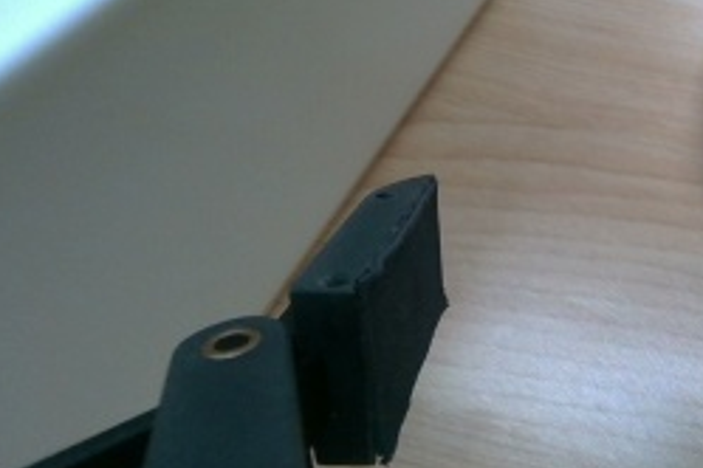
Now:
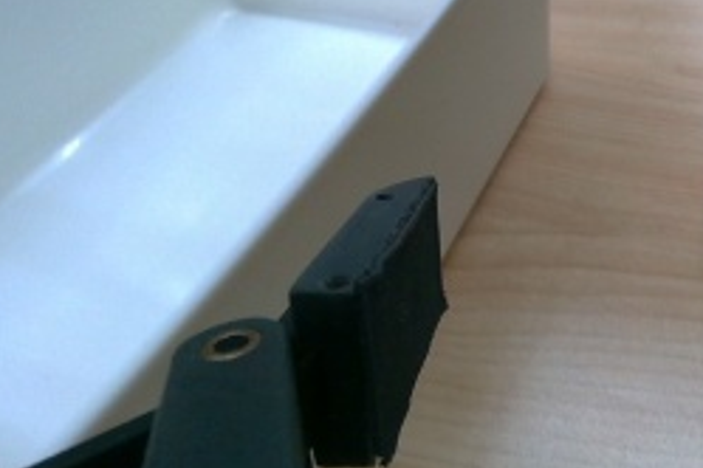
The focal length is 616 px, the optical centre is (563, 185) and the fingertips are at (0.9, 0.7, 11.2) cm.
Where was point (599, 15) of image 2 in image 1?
out of view
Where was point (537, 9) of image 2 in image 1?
out of view
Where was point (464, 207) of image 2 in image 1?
[412, 91]
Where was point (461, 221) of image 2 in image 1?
[407, 106]
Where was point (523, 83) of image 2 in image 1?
out of view
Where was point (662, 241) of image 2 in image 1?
[639, 137]
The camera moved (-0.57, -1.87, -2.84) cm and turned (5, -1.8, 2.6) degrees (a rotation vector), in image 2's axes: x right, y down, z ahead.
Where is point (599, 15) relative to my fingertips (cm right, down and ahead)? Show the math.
In image 1: out of view, so can't triangulate
Estimated depth ≈ 29.9 cm
Right of the camera = (x - centre x) × depth / focal length = (599 - 563) × 29.9 / 616 = 1.7 cm
Down from the camera = (y - centre y) × depth / focal length = (15 - 185) × 29.9 / 616 = -8.3 cm
From the fingertips = (right, down, depth) - fingertips = (1.7, -8.3, 29.9) - (0.9, 0.7, 11.2) = (0.8, -9.0, 18.7) cm
Between the fingers? no
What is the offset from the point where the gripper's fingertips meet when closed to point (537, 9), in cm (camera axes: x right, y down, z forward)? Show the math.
In image 1: out of view, so can't triangulate
Estimated depth ≈ 22.6 cm
Right of the camera = (x - centre x) × depth / focal length = (537 - 563) × 22.6 / 616 = -1.0 cm
Down from the camera = (y - centre y) × depth / focal length = (9 - 185) × 22.6 / 616 = -6.5 cm
From the fingertips = (right, down, depth) - fingertips = (-1.0, -6.5, 22.6) - (0.9, 0.7, 11.2) = (-1.9, -7.2, 11.4) cm
Between the fingers? no
